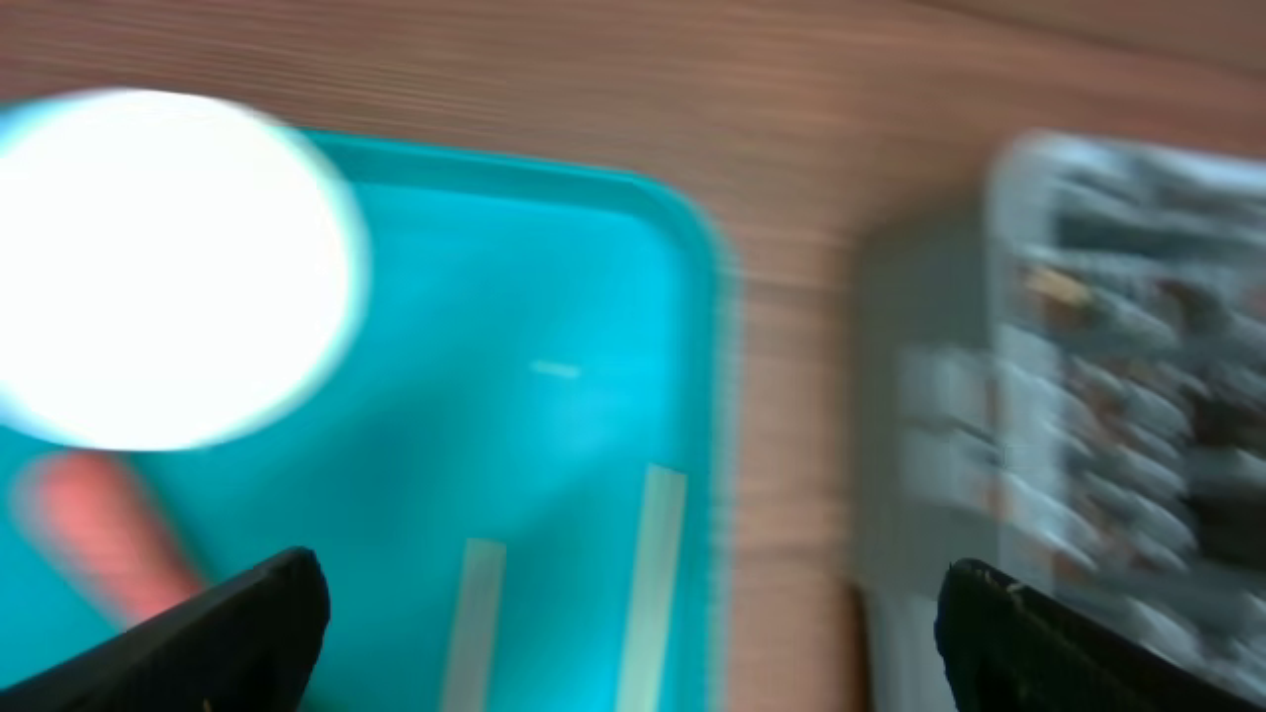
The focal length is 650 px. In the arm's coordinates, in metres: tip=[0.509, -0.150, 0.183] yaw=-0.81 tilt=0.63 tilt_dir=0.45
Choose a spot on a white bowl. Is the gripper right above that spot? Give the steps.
White bowl: pixel (167, 266)
Going straight down, the gripper lands at: (538, 493)
Offset right in the picture ≈ -0.129 m
Offset up in the picture ≈ 0.078 m
Picture right, in the arm's axes = (cos(yaw), sin(yaw)) = (cos(-0.81), sin(-0.81)) = (0.689, -0.724)
Picture up, in the arm's axes = (-sin(yaw), cos(yaw)) = (0.724, 0.689)
Move = offset right × picture right + offset up × picture up = -0.129 × (0.689, -0.724) + 0.078 × (0.724, 0.689) = (-0.032, 0.147) m
Target = tip + move = (0.509, -0.150) + (-0.032, 0.147) = (0.477, -0.003) m
Length of the move = √((-0.032)² + 0.147²) = 0.150 m
Lined up (within 0.02 m)? 0.150 ≥ 0.02, so no
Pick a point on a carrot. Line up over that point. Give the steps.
Carrot: pixel (101, 544)
Going straight down, the gripper lands at: (538, 493)
Offset right in the picture ≈ -0.150 m
Offset up in the picture ≈ -0.015 m
Picture right, in the arm's axes = (cos(yaw), sin(yaw)) = (cos(-0.81), sin(-0.81)) = (0.689, -0.724)
Picture up, in the arm's axes = (-sin(yaw), cos(yaw)) = (0.724, 0.689)
Move = offset right × picture right + offset up × picture up = -0.150 × (0.689, -0.724) + (-0.015) × (0.724, 0.689) = (-0.114, 0.098) m
Target = tip + move = (0.509, -0.150) + (-0.114, 0.098) = (0.395, -0.052) m
Length of the move = √((-0.114)² + 0.098²) = 0.150 m
Lined up already (within 0.02 m)? 0.150 ≥ 0.02, so no
